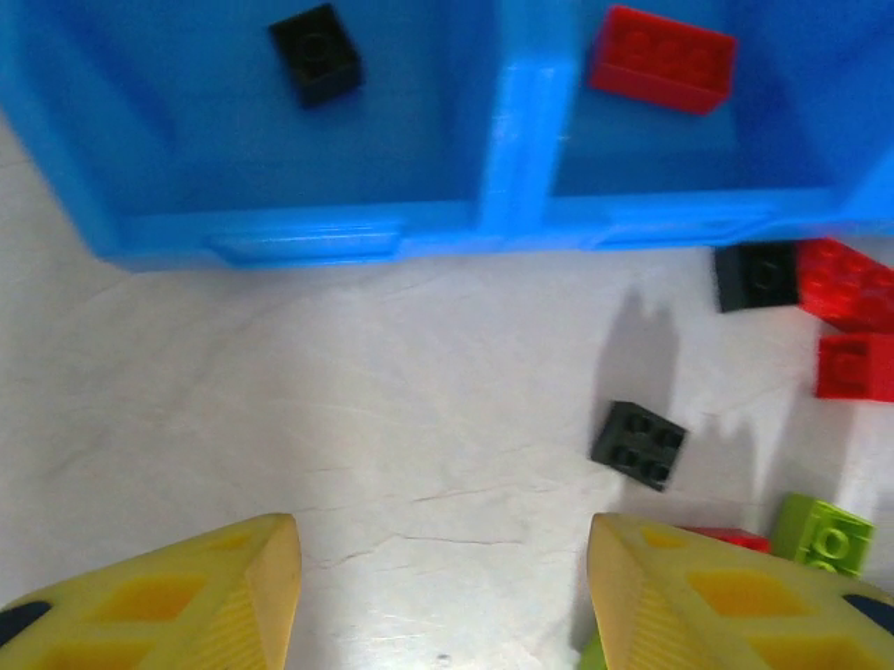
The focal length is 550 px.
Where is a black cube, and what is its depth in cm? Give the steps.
Position in the image: (637, 444)
Edge pixels: (603, 427), (675, 461)
Apparent span = sqrt((675 - 603)^2 + (461 - 427)^2) = 80 px
Physical span: about 3.4 cm
Depth = focal length * physical span / apparent span = 550 * 3.4 / 80 = 23.4 cm
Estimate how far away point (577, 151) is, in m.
0.27
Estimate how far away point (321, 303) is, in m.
0.26
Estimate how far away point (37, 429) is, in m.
0.24
